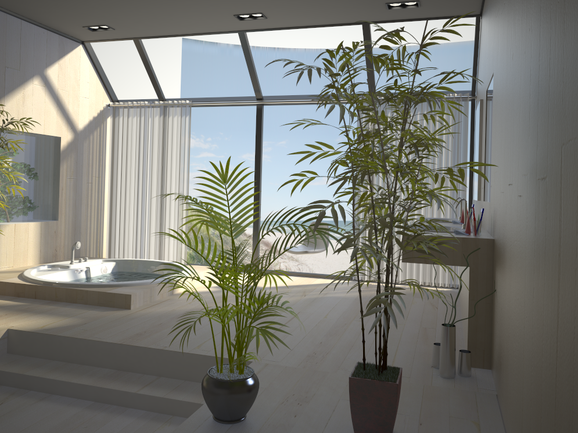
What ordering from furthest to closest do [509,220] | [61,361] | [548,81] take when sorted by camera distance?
[61,361] → [509,220] → [548,81]

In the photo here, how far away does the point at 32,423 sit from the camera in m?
2.84

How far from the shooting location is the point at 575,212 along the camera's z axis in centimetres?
115

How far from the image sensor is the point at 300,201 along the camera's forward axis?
53.9 ft

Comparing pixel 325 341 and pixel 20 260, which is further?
pixel 20 260

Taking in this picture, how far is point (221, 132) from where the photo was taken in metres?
16.0

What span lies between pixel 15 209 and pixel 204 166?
10571 millimetres

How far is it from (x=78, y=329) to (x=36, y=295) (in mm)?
1158

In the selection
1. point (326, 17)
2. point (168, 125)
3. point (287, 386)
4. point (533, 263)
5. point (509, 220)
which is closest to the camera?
point (533, 263)

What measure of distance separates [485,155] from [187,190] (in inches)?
147

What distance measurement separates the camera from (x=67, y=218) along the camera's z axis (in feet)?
20.0

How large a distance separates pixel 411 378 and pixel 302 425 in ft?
2.84

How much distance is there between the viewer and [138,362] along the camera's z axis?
3.35 meters

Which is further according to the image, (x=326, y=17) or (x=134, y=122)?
(x=134, y=122)

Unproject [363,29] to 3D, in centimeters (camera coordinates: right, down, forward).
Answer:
(77, -193, 520)

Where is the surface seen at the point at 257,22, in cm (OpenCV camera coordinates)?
(-33, -202, 524)

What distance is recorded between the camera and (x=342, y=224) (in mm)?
16333

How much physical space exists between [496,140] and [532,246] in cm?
148

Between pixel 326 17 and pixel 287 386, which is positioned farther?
pixel 326 17

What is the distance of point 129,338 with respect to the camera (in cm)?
352

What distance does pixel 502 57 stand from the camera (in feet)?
9.10

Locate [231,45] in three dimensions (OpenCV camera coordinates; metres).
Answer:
(-1.81, -5.39, 15.90)

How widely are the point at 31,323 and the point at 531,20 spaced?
3.71m
